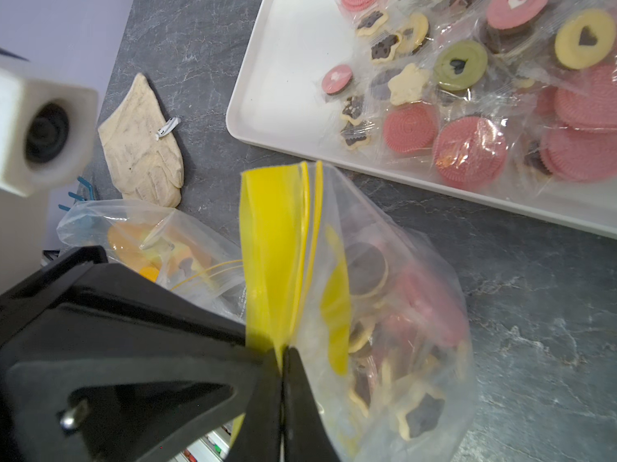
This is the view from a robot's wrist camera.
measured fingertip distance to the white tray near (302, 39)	31.4 cm
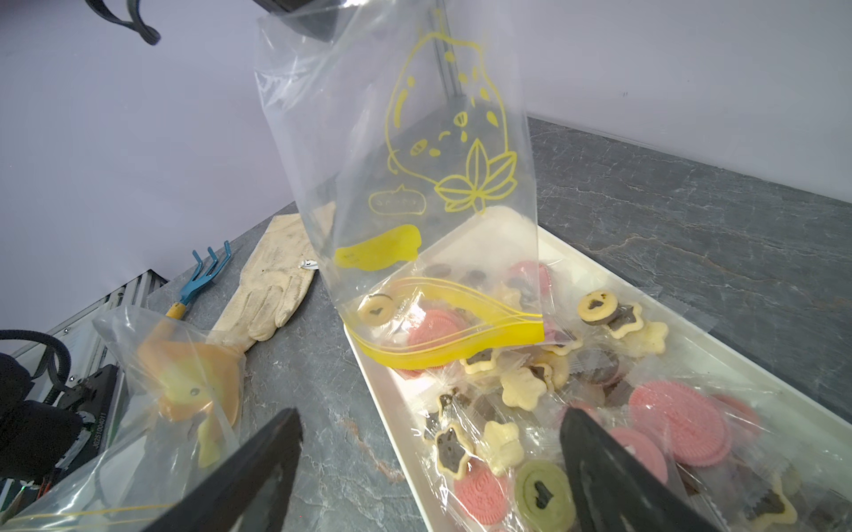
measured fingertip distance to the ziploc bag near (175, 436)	31.9 cm
